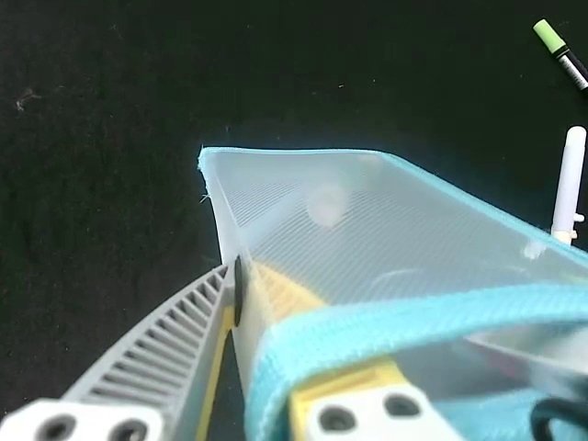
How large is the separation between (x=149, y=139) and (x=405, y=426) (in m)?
0.295

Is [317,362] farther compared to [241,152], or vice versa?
[241,152]

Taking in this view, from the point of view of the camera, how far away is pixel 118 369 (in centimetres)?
8.8

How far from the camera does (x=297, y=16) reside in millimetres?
344

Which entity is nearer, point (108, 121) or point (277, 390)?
point (277, 390)

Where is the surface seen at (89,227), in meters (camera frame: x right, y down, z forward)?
(-0.141, 0.009, 0.305)

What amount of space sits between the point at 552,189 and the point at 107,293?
0.329 metres

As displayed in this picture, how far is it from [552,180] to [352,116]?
0.506ft

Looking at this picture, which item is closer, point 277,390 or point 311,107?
point 277,390

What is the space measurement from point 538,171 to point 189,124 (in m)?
0.264

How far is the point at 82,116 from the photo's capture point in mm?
325

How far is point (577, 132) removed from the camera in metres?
0.312

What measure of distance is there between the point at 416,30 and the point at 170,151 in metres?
0.219

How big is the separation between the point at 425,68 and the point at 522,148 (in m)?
0.095

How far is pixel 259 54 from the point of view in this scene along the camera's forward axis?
0.336m

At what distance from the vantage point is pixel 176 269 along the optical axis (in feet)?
0.976

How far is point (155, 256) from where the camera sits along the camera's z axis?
11.80 inches

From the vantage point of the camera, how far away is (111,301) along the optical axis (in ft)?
0.959

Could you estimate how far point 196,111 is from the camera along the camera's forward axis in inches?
12.81

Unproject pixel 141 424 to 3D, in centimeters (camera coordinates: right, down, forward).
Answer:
(-2.4, 3.5, 7.0)

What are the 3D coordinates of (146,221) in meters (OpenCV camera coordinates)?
(-0.100, 0.005, 0.306)
